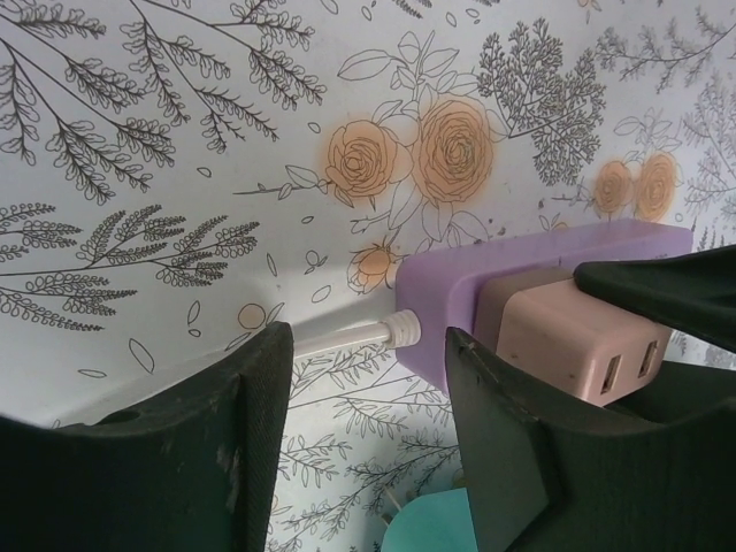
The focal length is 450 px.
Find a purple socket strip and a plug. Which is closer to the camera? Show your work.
Purple socket strip: pixel (438, 282), depth ≈ 15.6 cm
Plug: pixel (593, 350), depth ≈ 11.9 cm
Depths: 11.9 < 15.6
Closer to the camera: plug
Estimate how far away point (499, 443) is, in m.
0.085
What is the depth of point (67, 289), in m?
0.123
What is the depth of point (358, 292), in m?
0.170
